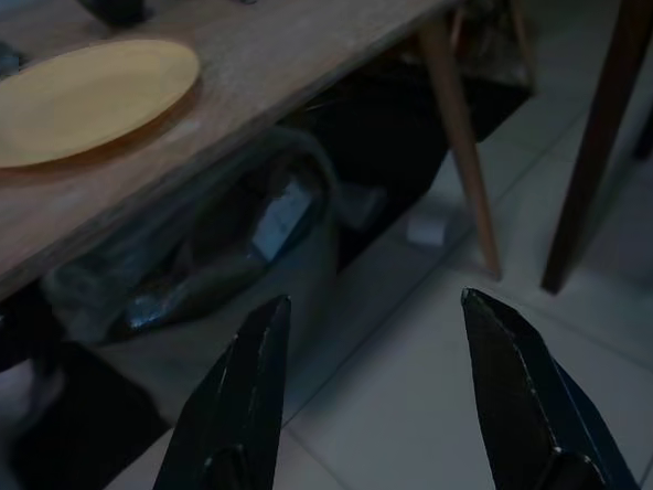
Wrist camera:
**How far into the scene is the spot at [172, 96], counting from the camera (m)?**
about 0.415 m

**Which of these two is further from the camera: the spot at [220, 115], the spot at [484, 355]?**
the spot at [220, 115]

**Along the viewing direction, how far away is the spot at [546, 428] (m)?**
about 0.068 m

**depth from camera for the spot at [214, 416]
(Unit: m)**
about 0.072 m

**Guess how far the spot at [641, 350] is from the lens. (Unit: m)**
about 0.823 m

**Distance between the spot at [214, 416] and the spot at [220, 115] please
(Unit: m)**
about 0.365 m

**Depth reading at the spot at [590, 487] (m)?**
about 0.062 m

